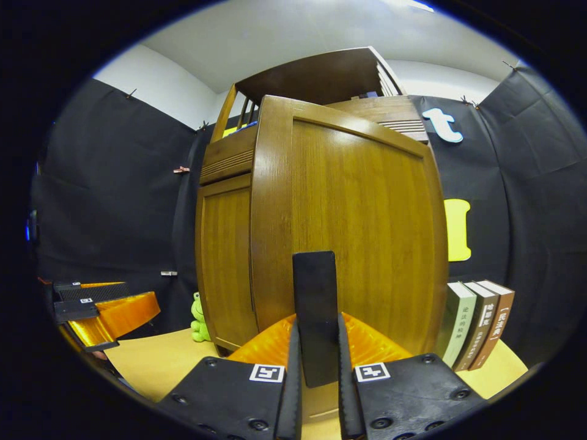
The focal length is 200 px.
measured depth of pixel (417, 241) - 21.1 centimetres
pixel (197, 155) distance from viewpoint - 113.5 centimetres
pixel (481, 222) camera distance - 56.7 centimetres
